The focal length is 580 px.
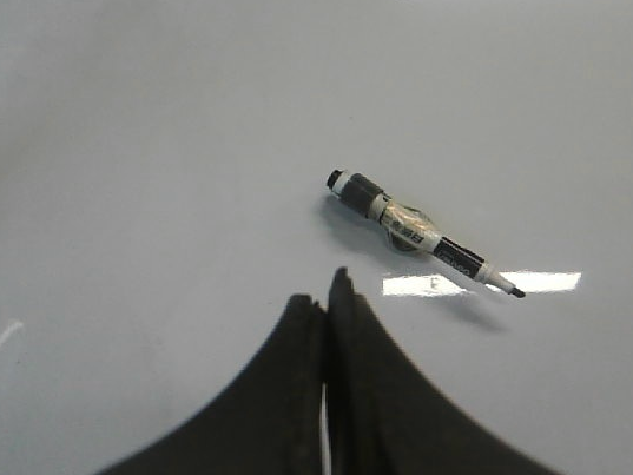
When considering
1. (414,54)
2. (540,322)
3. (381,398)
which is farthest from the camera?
(414,54)

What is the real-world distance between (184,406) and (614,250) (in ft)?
0.952

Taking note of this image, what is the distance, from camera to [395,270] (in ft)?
1.237

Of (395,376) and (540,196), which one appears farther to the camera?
(540,196)

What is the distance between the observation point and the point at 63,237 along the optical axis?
0.391 m

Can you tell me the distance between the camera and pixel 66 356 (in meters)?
0.378

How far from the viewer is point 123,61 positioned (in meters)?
0.411

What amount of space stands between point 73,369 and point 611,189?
366mm

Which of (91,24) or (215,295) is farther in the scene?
(91,24)

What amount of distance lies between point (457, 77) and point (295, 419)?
364mm

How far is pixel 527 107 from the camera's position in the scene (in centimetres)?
39.1

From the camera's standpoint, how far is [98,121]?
0.404m

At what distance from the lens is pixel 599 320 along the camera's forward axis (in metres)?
0.365

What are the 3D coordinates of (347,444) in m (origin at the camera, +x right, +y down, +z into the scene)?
(0.005, 0.032, 0.092)

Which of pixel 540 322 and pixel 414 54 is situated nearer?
pixel 540 322

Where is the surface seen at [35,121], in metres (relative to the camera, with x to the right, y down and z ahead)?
(-0.195, -0.081, 0.407)

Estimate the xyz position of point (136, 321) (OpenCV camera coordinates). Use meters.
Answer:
(-0.116, 0.053, 0.380)

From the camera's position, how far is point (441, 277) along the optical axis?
0.375 m

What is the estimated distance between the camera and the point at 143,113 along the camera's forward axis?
40.4 cm

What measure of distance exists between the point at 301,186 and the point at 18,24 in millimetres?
241

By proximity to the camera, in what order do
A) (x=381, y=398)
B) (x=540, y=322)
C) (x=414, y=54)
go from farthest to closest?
(x=414, y=54), (x=540, y=322), (x=381, y=398)

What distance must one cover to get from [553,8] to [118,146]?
32.1cm

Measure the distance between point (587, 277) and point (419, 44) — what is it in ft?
0.637
